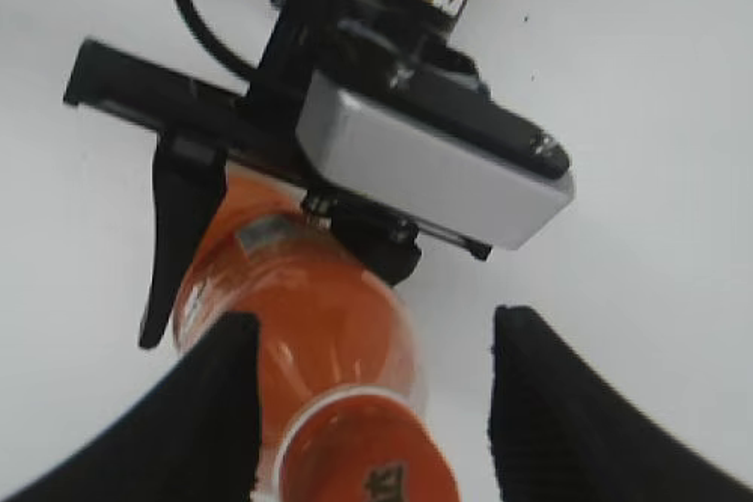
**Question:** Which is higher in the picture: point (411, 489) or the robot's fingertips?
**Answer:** the robot's fingertips

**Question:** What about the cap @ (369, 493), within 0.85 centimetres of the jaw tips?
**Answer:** no

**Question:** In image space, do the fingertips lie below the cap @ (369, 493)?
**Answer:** no

